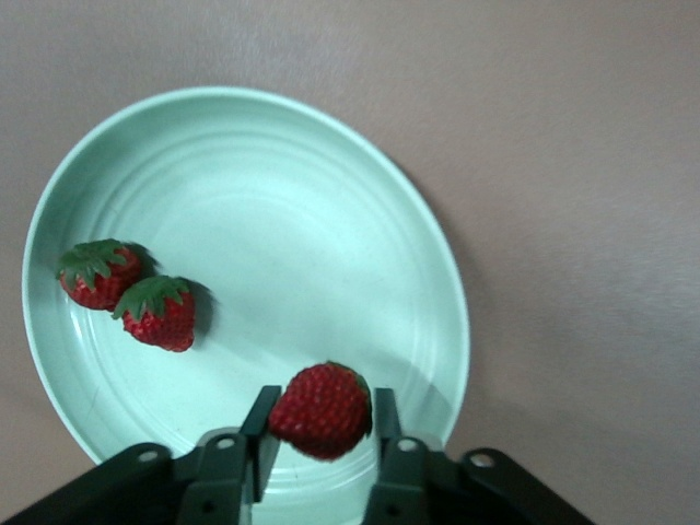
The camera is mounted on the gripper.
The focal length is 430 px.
Find the depth of the spot at [658, 327]. Roughly is fine. -> 172 mm from the camera.
If I drew a straight line from the spot at [303, 246] to the pale green plate located at [329, 196], how long would it be? Roughly is fine. -> My estimate is 25 mm.
Let me know the depth of the spot at [58, 93]. Roughly is fine. -> 198 mm or so.
The spot at [326, 404] is how far from the spot at [38, 67]? Roughly is fine. -> Looks like 204 mm.
